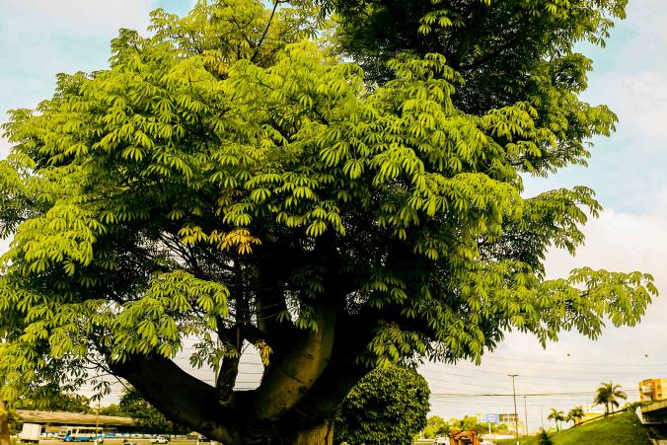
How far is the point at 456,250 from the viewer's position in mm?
8701

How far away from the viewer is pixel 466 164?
29.9 ft

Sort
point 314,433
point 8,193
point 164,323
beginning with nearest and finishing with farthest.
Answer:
point 164,323
point 8,193
point 314,433

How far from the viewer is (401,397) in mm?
39763

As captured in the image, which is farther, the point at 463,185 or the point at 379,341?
the point at 379,341

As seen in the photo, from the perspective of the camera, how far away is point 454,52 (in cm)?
1139

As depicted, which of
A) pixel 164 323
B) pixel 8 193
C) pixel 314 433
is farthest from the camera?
pixel 314 433

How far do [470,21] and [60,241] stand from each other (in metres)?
7.37

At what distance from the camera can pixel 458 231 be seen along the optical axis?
876cm

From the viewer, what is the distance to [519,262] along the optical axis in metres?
10.4

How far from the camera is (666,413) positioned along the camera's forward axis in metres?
76.2

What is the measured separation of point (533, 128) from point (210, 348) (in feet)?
19.5

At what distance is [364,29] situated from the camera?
38.1 ft

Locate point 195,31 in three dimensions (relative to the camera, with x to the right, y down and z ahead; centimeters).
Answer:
(-249, -346, 1197)

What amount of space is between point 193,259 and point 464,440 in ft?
121

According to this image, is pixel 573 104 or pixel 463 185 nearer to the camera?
pixel 463 185

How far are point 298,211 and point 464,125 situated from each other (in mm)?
2314

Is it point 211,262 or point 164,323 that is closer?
point 164,323

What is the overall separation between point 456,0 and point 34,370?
850 cm

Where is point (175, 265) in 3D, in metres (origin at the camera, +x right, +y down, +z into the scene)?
(-2.25, 0.61, 9.42)

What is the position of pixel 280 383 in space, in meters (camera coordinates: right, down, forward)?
(-0.78, 2.33, 9.74)

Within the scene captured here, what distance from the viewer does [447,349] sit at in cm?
1055

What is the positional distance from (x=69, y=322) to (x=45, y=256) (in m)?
0.89
